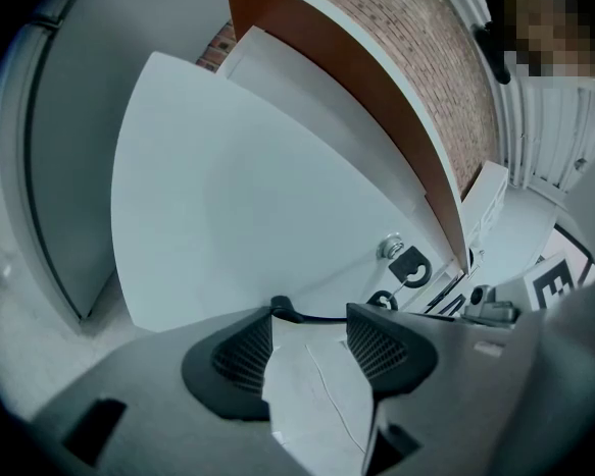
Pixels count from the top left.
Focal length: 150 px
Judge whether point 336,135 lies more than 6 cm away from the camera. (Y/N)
Y

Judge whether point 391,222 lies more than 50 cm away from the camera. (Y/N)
N

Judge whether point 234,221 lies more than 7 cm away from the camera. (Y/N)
Y

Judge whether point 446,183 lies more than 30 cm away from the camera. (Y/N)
N

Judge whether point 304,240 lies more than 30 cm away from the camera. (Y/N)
N

